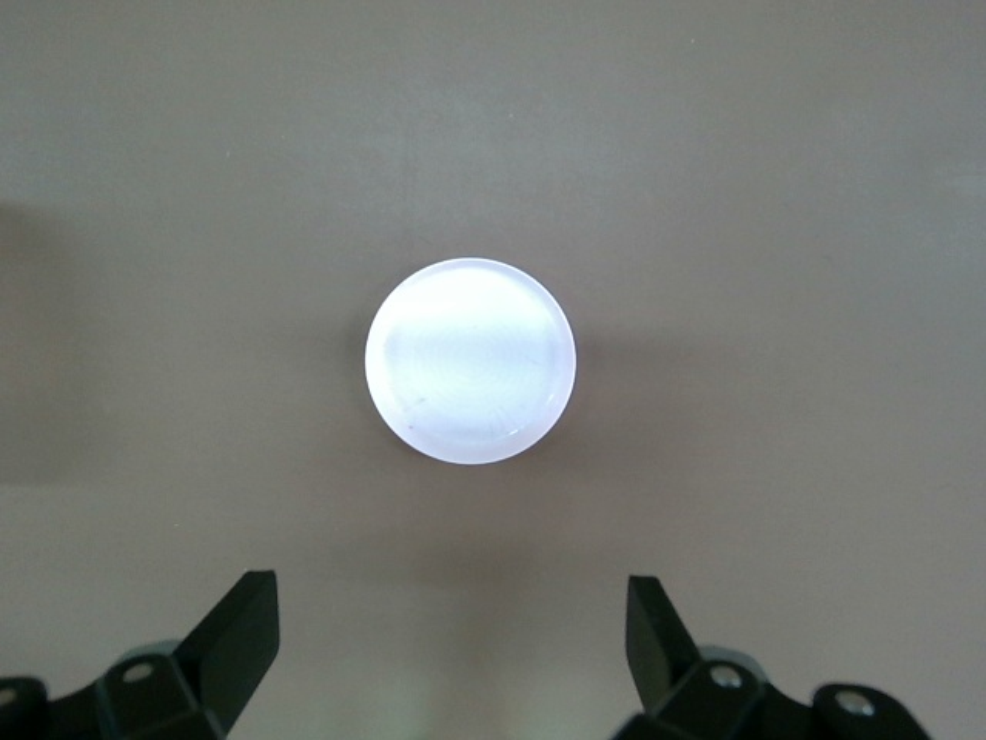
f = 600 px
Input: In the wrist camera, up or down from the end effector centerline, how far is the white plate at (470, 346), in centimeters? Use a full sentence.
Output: The TCP, moving up or down in the tool frame to center on the white plate, needs to go 4.0 centimeters up.
